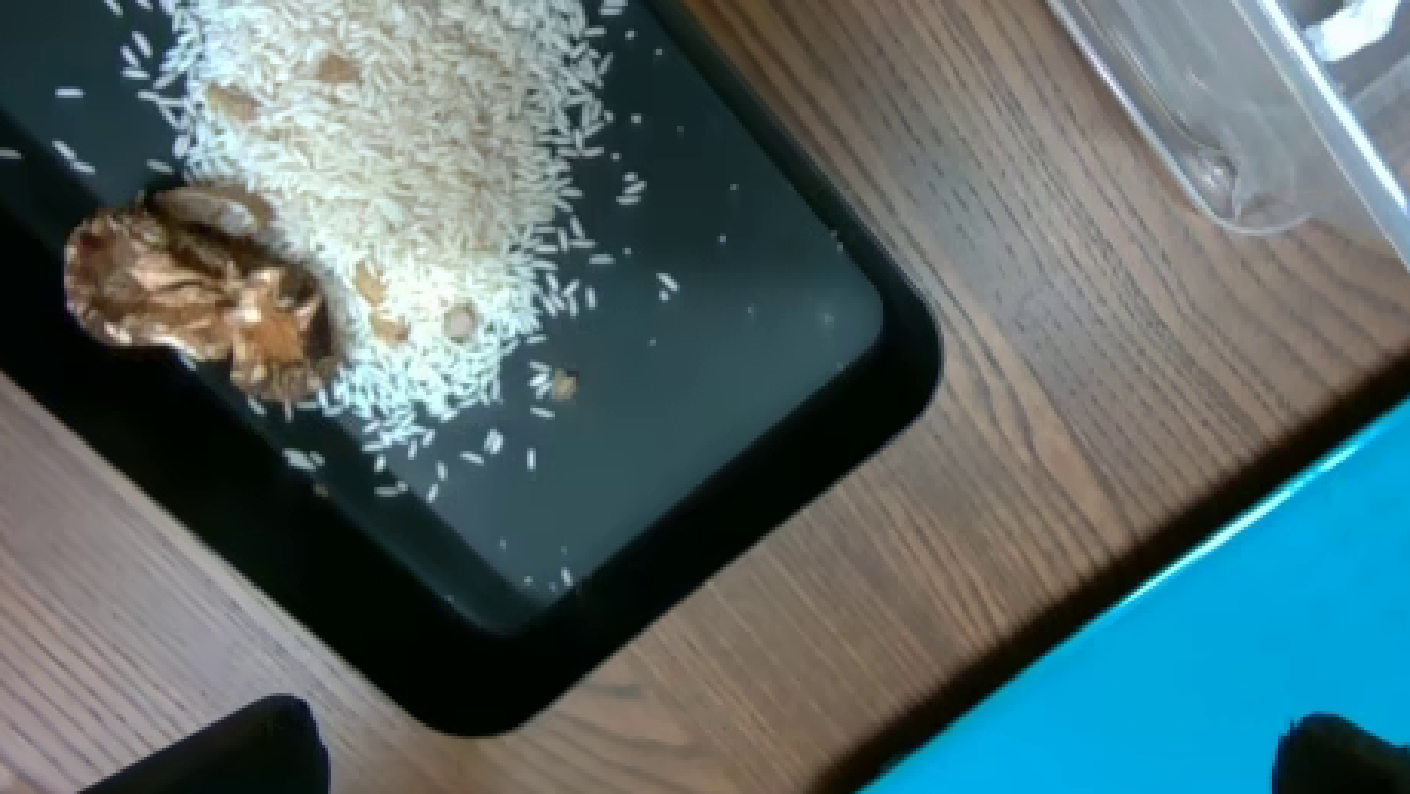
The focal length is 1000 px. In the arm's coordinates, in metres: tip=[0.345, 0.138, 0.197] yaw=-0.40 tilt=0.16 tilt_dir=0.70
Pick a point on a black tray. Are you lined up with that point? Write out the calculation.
Black tray: at (755, 381)
Going straight down, the gripper lands at: (753, 302)
Error right in the image ~ 0.001 m
Error up in the image ~ -0.025 m
Image right, in the arm's axes = (cos(yaw), sin(yaw)) = (cos(-0.40), sin(-0.40)) = (0.921, -0.389)
Image up, in the arm's axes = (-sin(yaw), cos(yaw)) = (0.389, 0.921)
Move = error right * image right + error up * image up = 0.001 * (0.921, -0.389) + (-0.025) * (0.389, 0.921) = (-0.009, -0.023) m
Target = tip + move = (0.345, 0.138) + (-0.009, -0.023) = (0.336, 0.115) m
Distance to move = sqrt((-0.009)**2 + (-0.023)**2) = 0.025 m
Lined up (within 0.02 m)? 0.025 >= 0.02, so no
